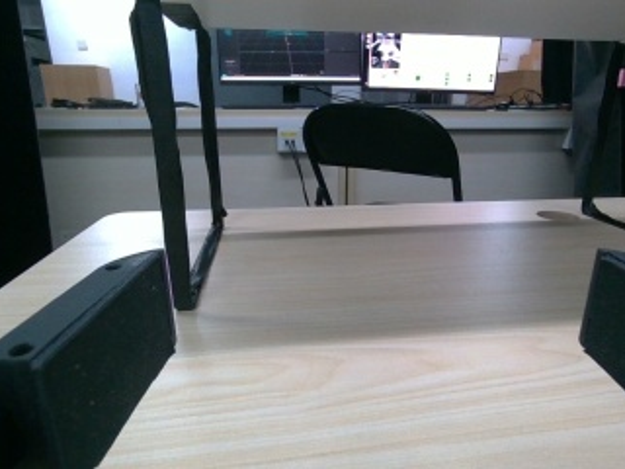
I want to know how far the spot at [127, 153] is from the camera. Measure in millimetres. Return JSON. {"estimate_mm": 1541}
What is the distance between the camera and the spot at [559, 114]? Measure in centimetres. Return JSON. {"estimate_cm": 165.0}
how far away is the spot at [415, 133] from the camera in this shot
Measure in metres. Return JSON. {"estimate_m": 1.023}
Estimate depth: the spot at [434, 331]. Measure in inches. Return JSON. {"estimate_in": 12.3}
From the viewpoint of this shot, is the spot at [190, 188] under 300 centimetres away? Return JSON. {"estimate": true}
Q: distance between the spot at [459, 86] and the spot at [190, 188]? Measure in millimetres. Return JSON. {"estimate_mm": 1258}
